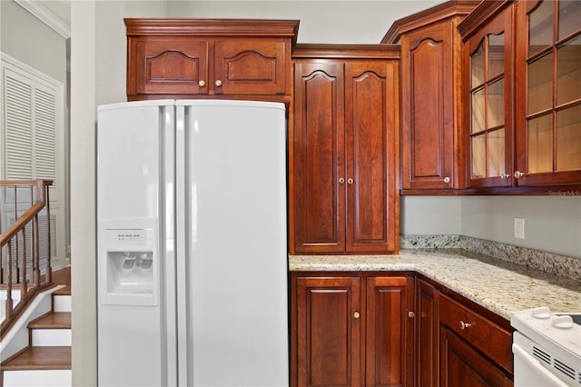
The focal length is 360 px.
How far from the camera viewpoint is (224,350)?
178 centimetres

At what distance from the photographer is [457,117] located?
2.14m

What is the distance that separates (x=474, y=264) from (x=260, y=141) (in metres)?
1.39

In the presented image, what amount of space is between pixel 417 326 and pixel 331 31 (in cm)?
220

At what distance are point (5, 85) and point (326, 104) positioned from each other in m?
2.42

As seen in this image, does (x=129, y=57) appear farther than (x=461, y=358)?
Yes

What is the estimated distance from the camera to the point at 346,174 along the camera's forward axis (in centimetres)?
228

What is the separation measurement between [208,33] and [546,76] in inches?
69.3

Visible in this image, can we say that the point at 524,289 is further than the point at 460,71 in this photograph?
No

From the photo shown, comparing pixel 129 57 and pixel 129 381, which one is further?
pixel 129 57

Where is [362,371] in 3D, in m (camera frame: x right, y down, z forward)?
(0.42, 1.04, 2.08)

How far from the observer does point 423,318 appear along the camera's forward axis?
1.95m

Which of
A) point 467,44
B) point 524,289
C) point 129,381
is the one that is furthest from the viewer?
point 467,44

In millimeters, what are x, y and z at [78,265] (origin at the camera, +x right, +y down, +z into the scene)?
(-1109, 378, 1866)

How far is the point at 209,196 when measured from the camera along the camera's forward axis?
1.78 m

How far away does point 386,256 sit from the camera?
227cm

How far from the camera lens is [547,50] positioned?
1.43m

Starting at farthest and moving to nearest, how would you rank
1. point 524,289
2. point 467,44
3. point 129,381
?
point 467,44
point 129,381
point 524,289

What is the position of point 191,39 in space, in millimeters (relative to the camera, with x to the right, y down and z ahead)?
(-601, -931, 2158)

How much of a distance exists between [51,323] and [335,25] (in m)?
3.27

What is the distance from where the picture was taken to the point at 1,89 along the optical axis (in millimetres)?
2648

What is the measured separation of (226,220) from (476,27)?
1714mm

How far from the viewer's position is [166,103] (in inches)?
69.7
